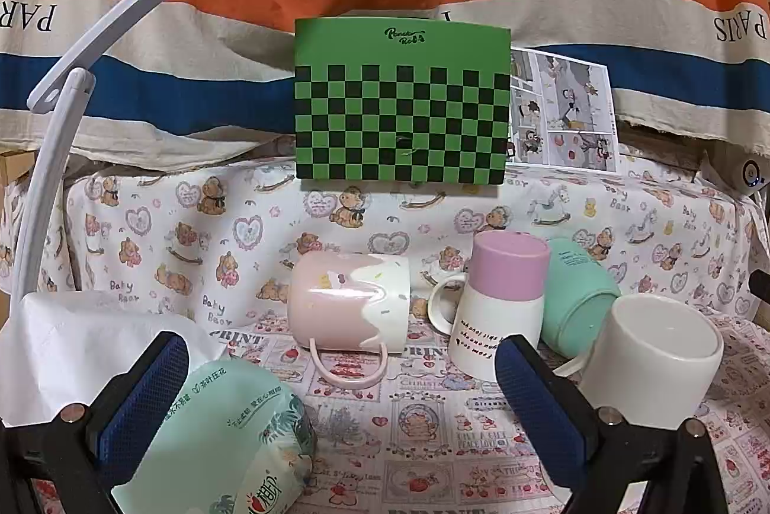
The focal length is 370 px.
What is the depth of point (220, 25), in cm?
30.3
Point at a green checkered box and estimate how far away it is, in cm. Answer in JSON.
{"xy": [400, 107], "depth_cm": 26.8}
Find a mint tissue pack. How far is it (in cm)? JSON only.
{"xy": [217, 475], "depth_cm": 12.9}
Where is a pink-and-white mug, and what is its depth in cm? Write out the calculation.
Location: (348, 303)
Edges: (288, 317), (407, 324)
Span in pixels = sqrt((407 - 288)^2 + (324 - 317)^2) = 119 px
True span ≈ 9.1 cm
Depth = focal length * true span / span in pixels = 370 * 9.1 / 119 = 28.3 cm
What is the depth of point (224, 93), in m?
0.33
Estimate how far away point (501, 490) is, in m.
0.15
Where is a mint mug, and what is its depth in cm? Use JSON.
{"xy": [575, 294], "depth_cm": 24.4}
